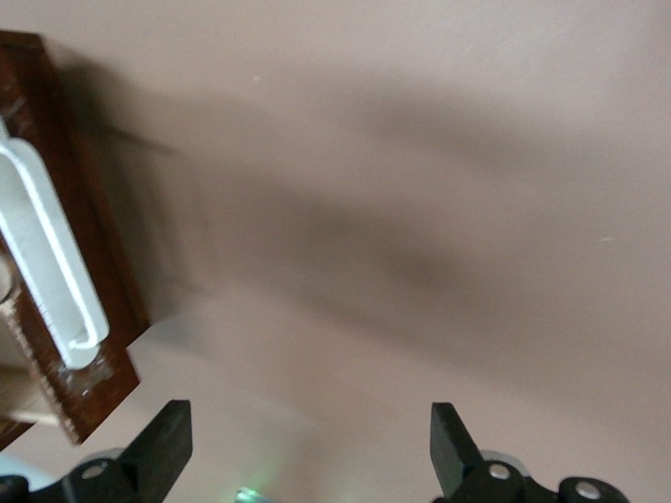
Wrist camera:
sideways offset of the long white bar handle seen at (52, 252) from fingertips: 217 millimetres left
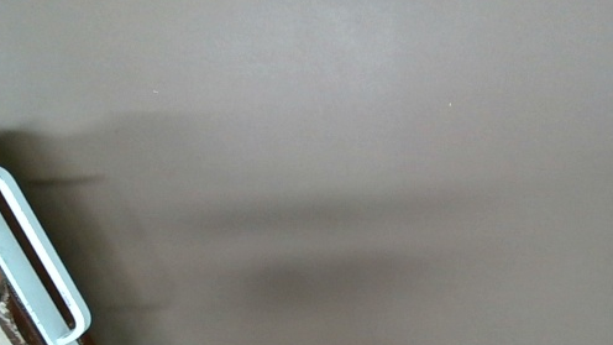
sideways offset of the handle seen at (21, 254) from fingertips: 257 millimetres left
